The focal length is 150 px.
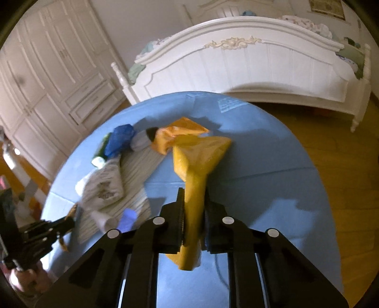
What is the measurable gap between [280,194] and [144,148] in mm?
198

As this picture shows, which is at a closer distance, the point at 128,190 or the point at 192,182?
the point at 192,182

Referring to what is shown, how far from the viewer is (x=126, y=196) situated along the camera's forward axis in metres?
0.180

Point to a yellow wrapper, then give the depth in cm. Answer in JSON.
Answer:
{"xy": [201, 156], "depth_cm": 12.6}

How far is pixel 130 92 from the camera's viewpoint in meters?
1.107

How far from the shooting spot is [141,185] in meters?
0.182

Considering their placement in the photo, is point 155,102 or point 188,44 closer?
point 155,102

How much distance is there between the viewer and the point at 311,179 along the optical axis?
10.7 centimetres

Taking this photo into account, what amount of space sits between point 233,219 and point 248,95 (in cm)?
95.1

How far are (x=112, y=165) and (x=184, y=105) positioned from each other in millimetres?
164

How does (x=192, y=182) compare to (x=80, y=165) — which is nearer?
(x=192, y=182)

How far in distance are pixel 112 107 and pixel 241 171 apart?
2.488 meters

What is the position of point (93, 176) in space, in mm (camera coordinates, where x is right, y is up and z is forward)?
(-153, -30, 194)

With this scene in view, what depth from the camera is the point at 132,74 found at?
98.6 centimetres

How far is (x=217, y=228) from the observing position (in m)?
0.075

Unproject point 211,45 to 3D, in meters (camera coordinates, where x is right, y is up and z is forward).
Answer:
(0.120, 0.635, 0.644)

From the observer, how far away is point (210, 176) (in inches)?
6.06

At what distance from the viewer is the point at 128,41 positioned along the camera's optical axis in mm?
1849
